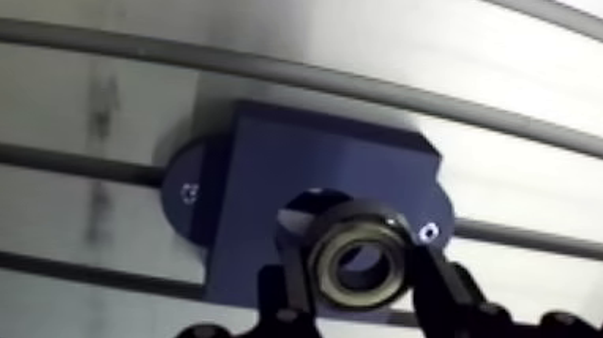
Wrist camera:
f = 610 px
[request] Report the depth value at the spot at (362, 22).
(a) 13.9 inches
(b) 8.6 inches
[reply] (b) 8.6 inches
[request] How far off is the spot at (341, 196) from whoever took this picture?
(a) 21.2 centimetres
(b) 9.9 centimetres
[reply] (a) 21.2 centimetres
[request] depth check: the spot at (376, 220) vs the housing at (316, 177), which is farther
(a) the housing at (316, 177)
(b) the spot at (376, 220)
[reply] (a) the housing at (316, 177)
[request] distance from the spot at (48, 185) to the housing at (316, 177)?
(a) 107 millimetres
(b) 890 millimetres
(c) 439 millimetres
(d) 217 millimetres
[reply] (a) 107 millimetres
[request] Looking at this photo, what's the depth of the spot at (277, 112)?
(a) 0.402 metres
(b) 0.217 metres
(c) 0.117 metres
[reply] (b) 0.217 metres
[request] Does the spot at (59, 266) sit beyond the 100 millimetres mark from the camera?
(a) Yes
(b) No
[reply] (a) Yes
